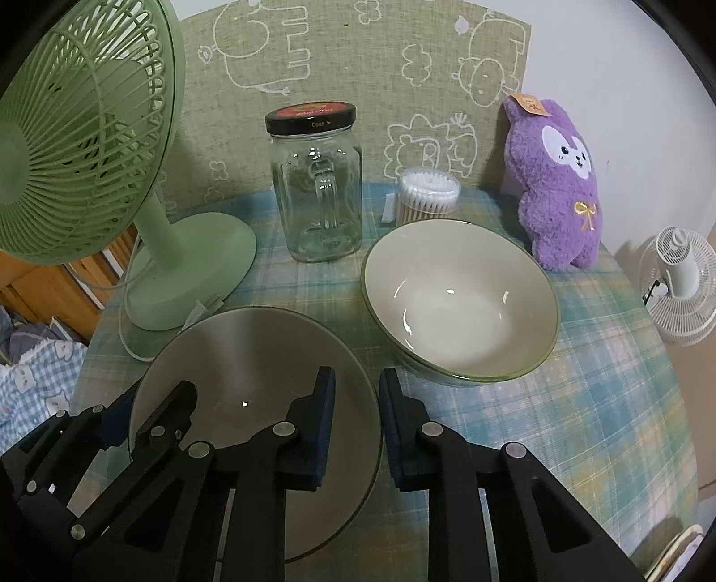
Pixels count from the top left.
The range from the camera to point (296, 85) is 22.8 cm.
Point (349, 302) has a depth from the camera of 23.2 cm.
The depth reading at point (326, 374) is 10.8 cm.
